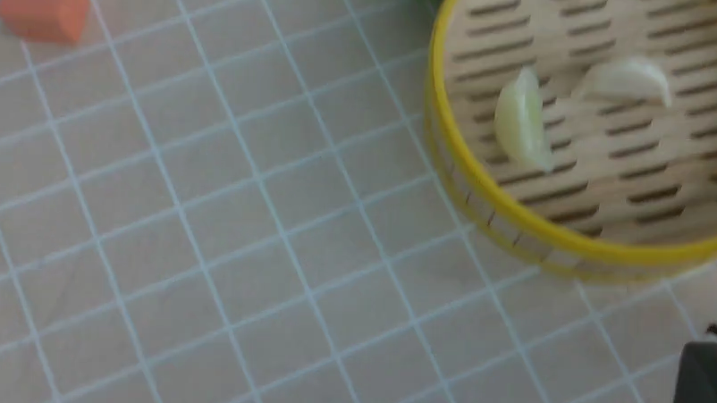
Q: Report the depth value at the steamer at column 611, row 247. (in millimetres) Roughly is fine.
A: 403mm.
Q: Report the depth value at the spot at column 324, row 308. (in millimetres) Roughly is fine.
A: 461mm.
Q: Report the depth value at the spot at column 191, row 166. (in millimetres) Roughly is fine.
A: 487mm.
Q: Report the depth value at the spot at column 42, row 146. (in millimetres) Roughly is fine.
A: 492mm.
